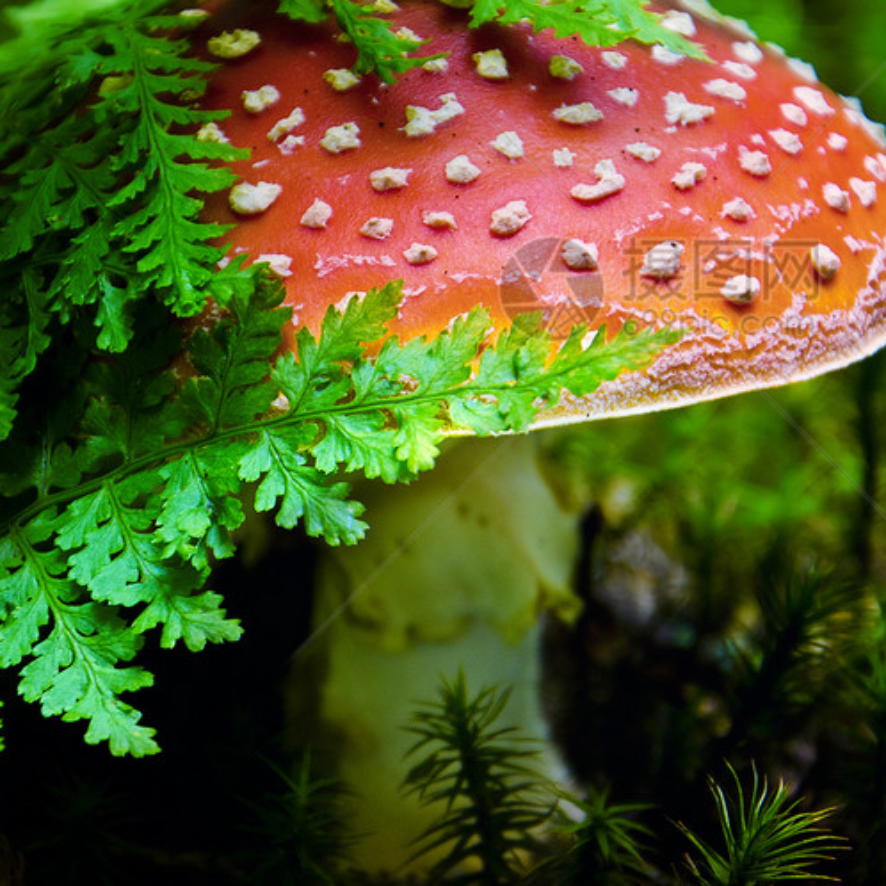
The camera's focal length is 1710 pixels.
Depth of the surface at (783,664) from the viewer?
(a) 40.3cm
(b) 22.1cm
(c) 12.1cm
b

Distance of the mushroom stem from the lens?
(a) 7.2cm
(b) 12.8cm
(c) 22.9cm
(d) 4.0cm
c

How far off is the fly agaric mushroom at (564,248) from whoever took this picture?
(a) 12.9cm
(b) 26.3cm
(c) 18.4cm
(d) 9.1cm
c

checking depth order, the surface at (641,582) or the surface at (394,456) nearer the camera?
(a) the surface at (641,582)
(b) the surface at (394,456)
b

